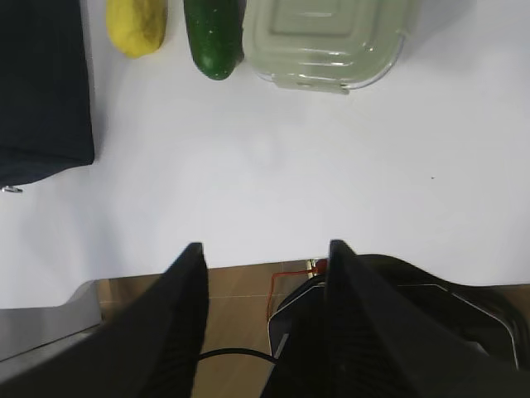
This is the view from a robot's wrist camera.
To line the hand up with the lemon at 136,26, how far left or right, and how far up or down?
left by 10.3 centimetres and up by 5.1 centimetres
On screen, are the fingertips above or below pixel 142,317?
above
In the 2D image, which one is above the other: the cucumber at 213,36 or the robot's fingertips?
the cucumber at 213,36
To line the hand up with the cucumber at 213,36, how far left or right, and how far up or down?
left by 3.3 centimetres and up by 4.7 centimetres
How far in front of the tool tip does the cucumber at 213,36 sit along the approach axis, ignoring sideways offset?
about 22.2 centimetres
